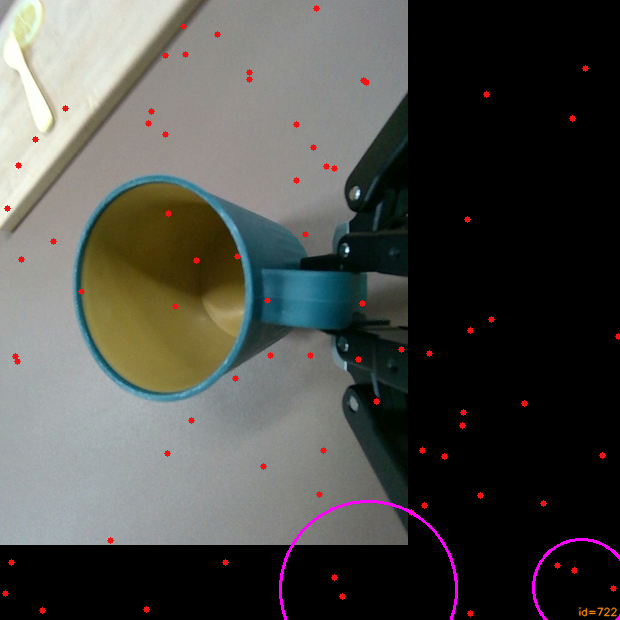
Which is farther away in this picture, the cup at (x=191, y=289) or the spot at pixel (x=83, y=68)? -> The spot at pixel (x=83, y=68) is further.
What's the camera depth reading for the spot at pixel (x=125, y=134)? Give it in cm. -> I'd say 30.8 cm.
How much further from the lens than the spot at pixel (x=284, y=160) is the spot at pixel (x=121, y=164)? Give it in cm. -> About 7.7 cm.
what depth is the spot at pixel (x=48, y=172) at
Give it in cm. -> The camera is 34.1 cm from the spot at pixel (x=48, y=172).
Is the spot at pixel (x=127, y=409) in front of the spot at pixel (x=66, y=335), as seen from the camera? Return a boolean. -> True
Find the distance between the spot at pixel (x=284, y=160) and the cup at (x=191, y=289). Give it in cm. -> Best guess: 11.1 cm.
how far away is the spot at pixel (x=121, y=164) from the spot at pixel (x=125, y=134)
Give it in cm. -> They're about 2.9 cm apart.
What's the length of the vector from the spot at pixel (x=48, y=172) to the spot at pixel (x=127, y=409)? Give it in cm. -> They're about 24.8 cm apart.
